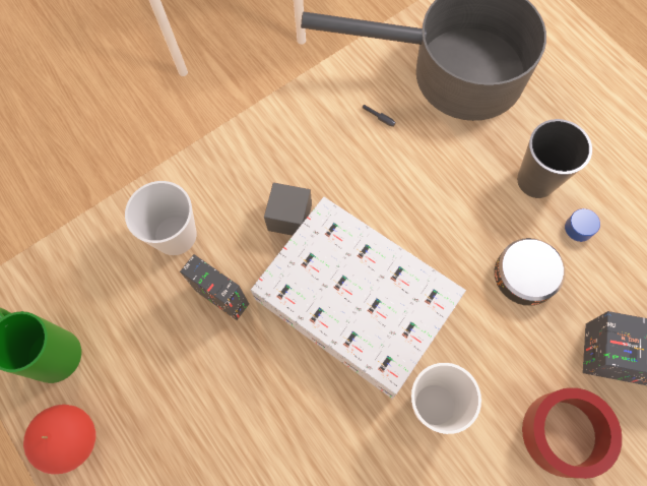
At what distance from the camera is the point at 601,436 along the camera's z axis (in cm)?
73.7

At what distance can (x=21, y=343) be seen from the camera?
782 mm

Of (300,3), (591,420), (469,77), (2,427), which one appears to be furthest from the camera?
(300,3)

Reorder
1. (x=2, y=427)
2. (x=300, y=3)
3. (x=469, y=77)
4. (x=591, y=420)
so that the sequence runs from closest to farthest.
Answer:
(x=591, y=420), (x=469, y=77), (x=2, y=427), (x=300, y=3)

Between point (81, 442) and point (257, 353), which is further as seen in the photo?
point (257, 353)

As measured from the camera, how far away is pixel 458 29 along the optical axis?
96.0 centimetres

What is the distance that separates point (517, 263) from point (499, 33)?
0.380 meters

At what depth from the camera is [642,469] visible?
743mm

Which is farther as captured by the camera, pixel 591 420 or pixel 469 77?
pixel 469 77

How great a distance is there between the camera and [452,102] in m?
0.879

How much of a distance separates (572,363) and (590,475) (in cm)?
14.2

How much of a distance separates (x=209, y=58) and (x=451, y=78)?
1253 mm

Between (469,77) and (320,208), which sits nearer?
(320,208)

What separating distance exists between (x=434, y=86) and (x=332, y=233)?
0.268m

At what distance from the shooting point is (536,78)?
0.931 m

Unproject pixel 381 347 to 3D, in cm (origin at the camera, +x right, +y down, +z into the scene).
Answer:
(7.0, 12.6, 74.7)

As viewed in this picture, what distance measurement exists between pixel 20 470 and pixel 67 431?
0.990 meters

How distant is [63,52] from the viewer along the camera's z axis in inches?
76.19

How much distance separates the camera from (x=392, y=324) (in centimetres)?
75.6

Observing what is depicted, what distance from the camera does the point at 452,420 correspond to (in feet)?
2.446

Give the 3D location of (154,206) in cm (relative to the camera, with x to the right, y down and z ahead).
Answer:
(-22.7, -4.8, 83.0)

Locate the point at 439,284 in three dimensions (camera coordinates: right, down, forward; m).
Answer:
(0.145, 0.052, 0.772)

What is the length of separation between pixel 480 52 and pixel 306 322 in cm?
50.5
